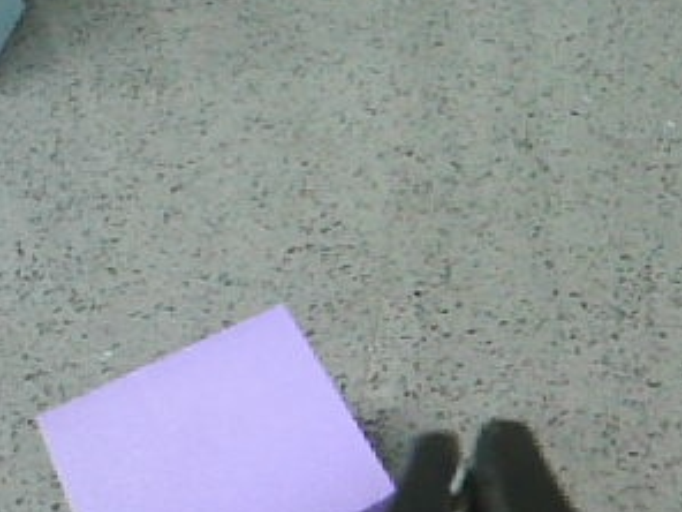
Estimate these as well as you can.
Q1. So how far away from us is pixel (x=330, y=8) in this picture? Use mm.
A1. 454 millimetres.

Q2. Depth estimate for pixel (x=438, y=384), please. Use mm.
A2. 332 millimetres.

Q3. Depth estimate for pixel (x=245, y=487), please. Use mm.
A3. 250 millimetres.

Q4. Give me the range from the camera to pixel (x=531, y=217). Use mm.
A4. 369 millimetres.

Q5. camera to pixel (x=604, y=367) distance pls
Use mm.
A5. 328 millimetres.

